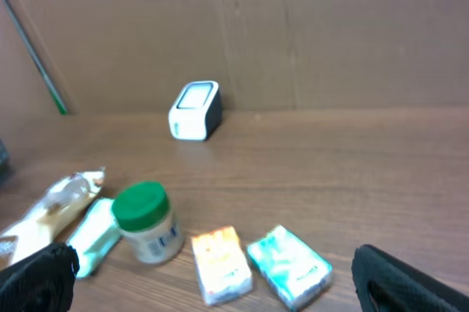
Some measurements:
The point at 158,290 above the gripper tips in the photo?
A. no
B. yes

A

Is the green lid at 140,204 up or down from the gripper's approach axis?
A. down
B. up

A

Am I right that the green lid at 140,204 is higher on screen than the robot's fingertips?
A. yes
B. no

A

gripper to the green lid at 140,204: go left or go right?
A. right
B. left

B

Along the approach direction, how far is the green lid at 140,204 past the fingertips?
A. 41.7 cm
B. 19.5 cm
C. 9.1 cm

B

